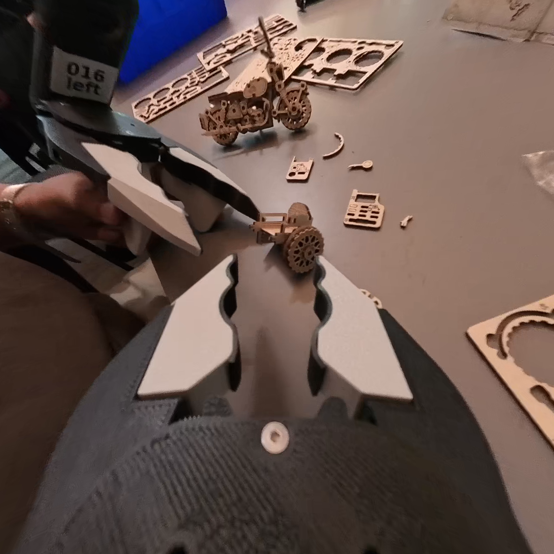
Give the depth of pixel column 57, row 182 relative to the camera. 18.8 centimetres
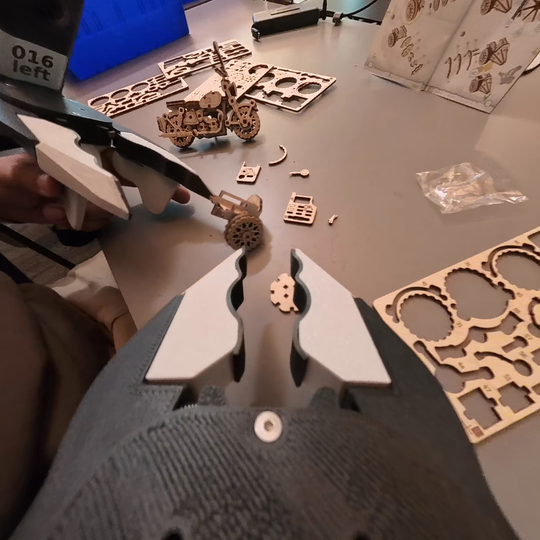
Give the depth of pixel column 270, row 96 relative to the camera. 34.0 centimetres
